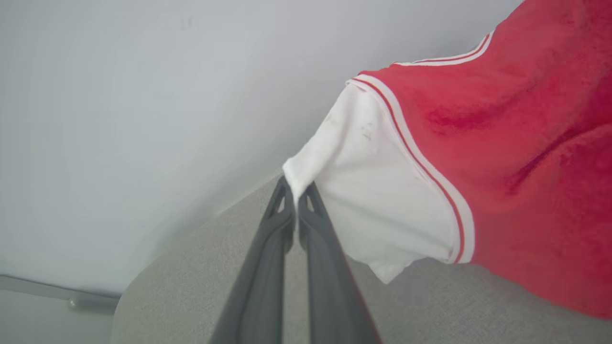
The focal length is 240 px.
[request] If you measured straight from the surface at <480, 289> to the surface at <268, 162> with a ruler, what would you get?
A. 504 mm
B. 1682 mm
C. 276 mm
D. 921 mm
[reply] A
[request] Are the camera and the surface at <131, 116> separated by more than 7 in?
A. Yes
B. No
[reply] A
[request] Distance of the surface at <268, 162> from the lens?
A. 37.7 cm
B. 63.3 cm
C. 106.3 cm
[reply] B
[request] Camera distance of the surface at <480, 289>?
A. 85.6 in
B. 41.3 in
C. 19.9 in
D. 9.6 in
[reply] D
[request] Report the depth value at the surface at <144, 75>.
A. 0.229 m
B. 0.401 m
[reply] B
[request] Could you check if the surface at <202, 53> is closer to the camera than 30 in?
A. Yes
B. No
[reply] A
